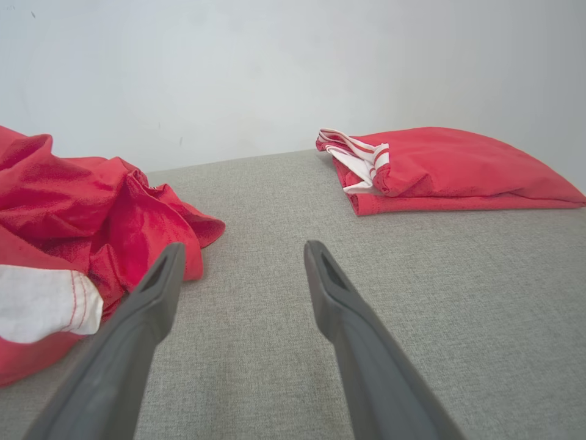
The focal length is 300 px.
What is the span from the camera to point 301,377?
164mm

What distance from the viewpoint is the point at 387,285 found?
21.9 centimetres

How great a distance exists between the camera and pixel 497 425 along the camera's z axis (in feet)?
0.476

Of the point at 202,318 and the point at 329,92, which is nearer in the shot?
the point at 202,318

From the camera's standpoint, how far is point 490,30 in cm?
58.8

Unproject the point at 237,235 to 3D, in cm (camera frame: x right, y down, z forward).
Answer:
(-5.0, 1.4, 26.9)

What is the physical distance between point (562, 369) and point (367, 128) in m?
0.540

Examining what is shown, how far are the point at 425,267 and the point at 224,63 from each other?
0.493m

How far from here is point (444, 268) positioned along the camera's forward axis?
233 millimetres

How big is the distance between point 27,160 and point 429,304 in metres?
0.273

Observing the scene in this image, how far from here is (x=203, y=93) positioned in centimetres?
55.9

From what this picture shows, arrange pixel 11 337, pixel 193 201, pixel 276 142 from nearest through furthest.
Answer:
pixel 11 337 < pixel 193 201 < pixel 276 142

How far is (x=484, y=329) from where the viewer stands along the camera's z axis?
0.190 m

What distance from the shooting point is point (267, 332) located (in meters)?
0.188

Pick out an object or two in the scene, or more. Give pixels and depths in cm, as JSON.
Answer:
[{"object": "folded red garment", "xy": [450, 164], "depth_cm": 30.3}]

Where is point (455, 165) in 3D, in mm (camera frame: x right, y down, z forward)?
(150, -50, 301)

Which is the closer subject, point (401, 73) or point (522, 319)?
point (522, 319)

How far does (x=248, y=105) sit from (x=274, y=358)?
512 millimetres
